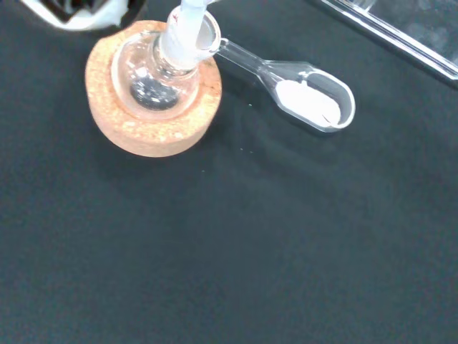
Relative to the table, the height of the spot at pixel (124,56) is 0.037 m.
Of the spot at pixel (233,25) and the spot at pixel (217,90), the spot at pixel (233,25) is lower.
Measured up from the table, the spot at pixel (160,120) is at 0.028 m.
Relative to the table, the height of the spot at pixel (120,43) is 0.030 m.
